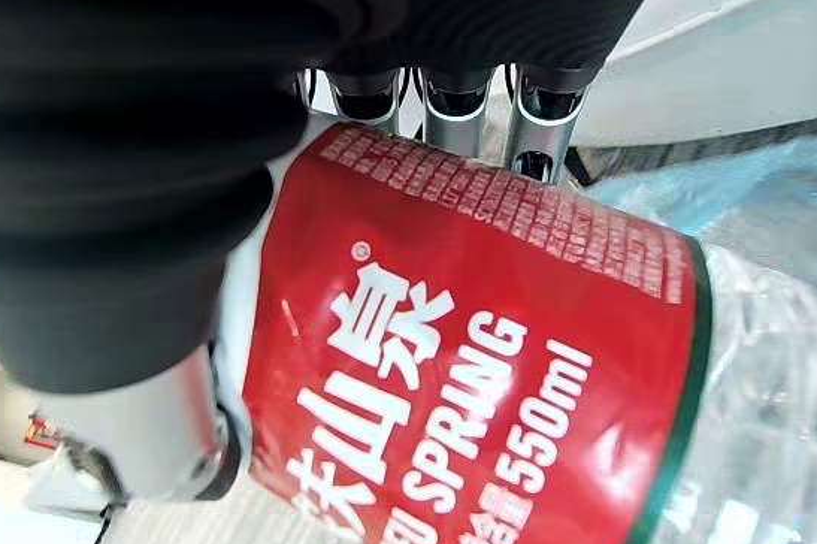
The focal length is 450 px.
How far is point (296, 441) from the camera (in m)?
0.08
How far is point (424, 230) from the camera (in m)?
0.08
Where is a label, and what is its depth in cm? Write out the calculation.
Pixel: (483, 341)
Opposite edges: (258, 305), (687, 441)
Size in pixels = √((687 − 258)² + (441 − 305)²) = 450 px
Physical size ≈ 7.3 cm
Distance = focal length × physical size / size in pixels = 450 × 7.3 / 450 = 7.3 cm
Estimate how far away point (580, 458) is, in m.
0.07
